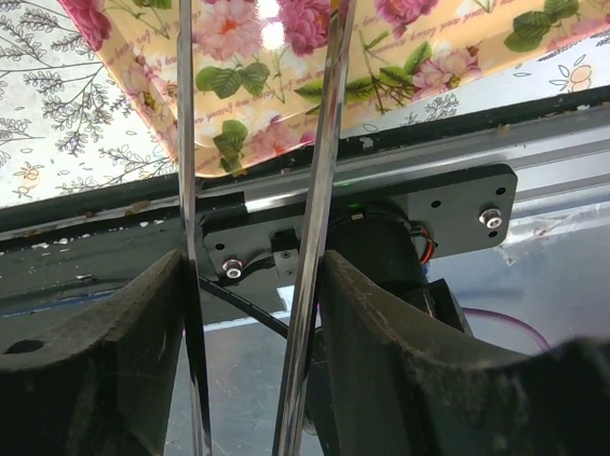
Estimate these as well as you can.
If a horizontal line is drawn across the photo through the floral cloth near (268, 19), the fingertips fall below it.
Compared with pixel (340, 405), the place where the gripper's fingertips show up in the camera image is higher.
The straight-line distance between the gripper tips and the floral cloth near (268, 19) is 12.4 cm.
